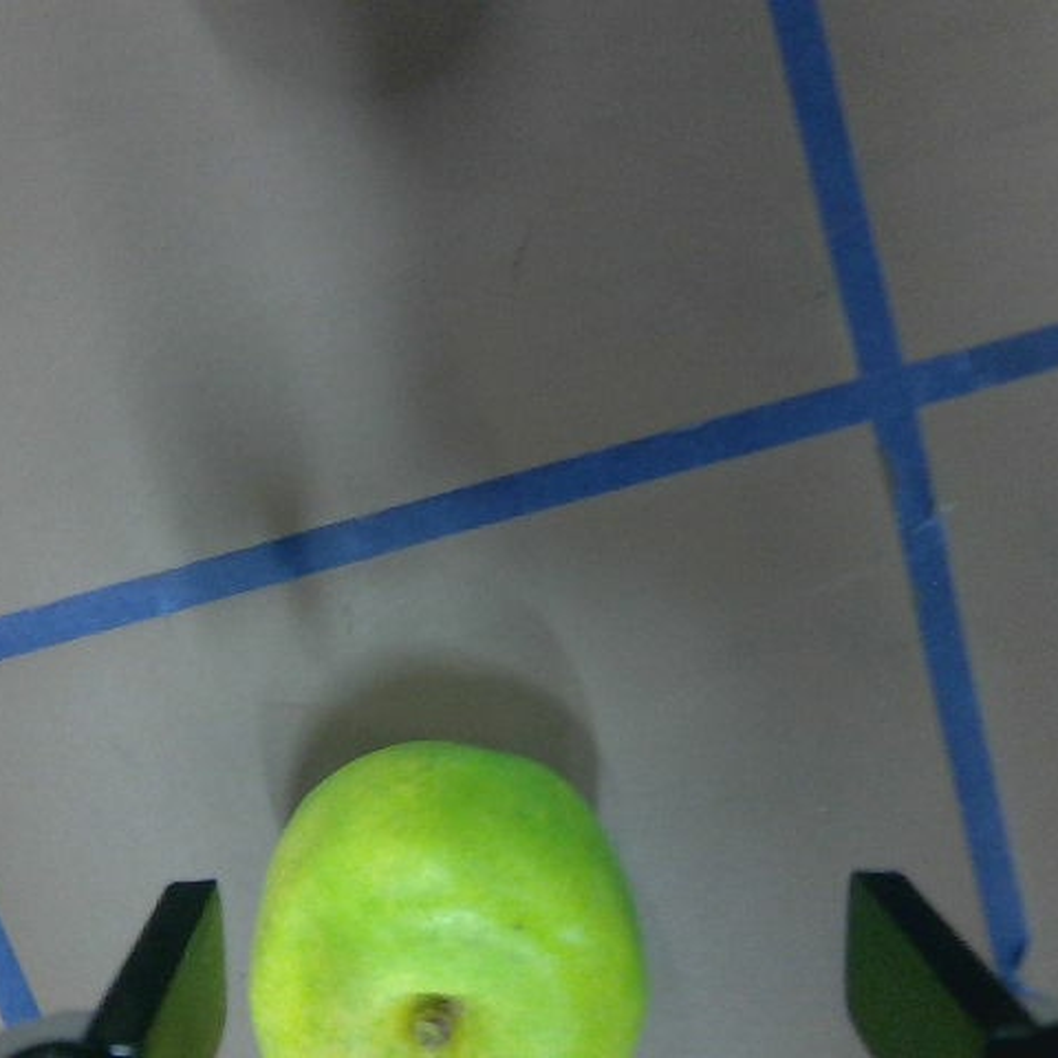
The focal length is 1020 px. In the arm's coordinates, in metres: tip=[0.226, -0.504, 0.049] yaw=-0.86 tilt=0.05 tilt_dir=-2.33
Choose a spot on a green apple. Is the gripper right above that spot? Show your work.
Green apple: pixel (450, 915)
Going straight down, the gripper lands at: (514, 805)
Offset right in the picture ≈ -0.012 m
Offset up in the picture ≈ -0.014 m
Picture right, in the arm's axes = (cos(yaw), sin(yaw)) = (cos(-0.86), sin(-0.86)) = (0.652, -0.758)
Picture up, in the arm's axes = (-sin(yaw), cos(yaw)) = (0.758, 0.652)
Move = offset right * picture right + offset up * picture up = -0.012 * (0.652, -0.758) + (-0.014) * (0.758, 0.652) = (-0.018, 0.000) m
New position = tip + move = (0.226, -0.504) + (-0.018, 0.000) = (0.208, -0.504) m
Distance to move = sqrt((-0.018)^2 + 0.000^2) = 0.018 m
Lined up (within 0.02 m)? 0.018 < 0.02, so yes
